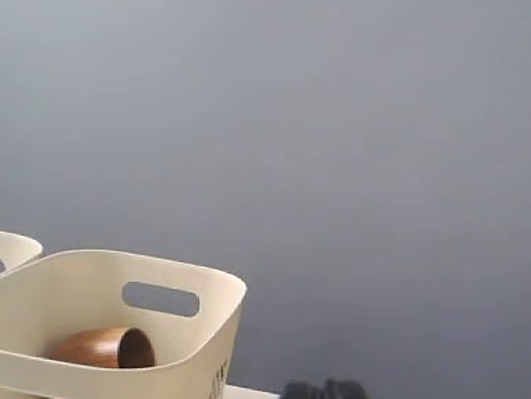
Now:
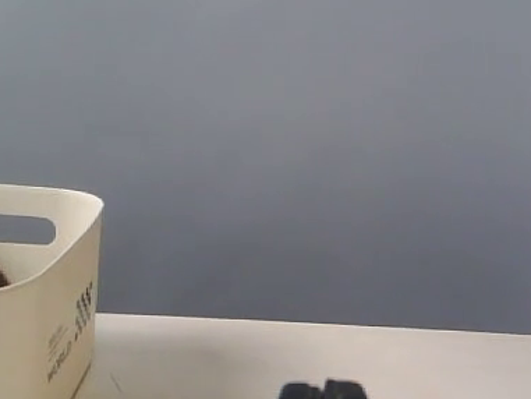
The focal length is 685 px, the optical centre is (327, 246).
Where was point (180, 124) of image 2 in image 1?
[316, 211]
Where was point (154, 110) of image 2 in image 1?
[294, 196]
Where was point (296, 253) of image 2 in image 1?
[411, 346]
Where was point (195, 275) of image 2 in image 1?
[311, 354]
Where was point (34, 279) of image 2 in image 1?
[185, 361]
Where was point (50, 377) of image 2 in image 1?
out of view
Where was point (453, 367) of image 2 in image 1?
out of view
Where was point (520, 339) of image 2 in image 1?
out of view
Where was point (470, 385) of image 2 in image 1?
out of view
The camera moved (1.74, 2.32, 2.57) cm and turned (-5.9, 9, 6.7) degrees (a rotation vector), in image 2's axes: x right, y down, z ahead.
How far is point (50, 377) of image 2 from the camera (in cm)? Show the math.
Match in image 1: out of view, so can't triangulate
Depth ≈ 45.4 cm
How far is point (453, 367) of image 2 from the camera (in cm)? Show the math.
Match in image 1: out of view, so can't triangulate
Depth ≈ 63.6 cm
